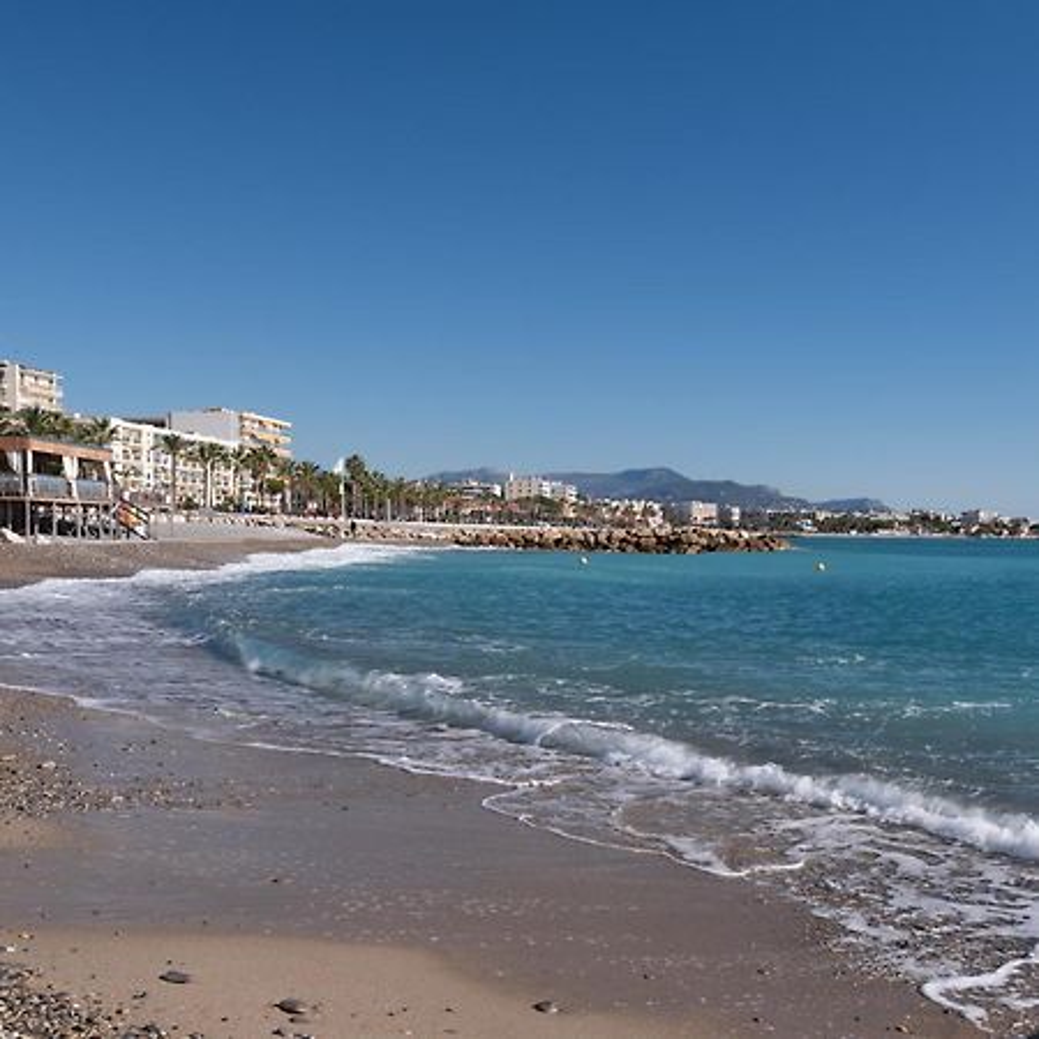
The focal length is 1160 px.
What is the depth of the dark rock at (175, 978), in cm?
602.7
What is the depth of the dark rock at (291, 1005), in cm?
575.4
